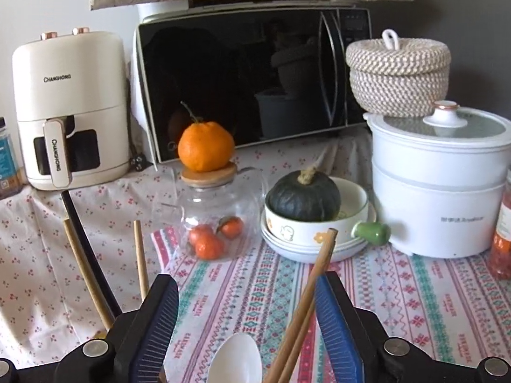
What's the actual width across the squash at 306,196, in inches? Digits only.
2.8
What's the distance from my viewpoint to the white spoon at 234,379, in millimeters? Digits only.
182
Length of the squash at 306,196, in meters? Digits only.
0.103
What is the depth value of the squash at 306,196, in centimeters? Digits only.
46.0
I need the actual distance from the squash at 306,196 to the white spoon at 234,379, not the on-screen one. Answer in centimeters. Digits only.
30.8
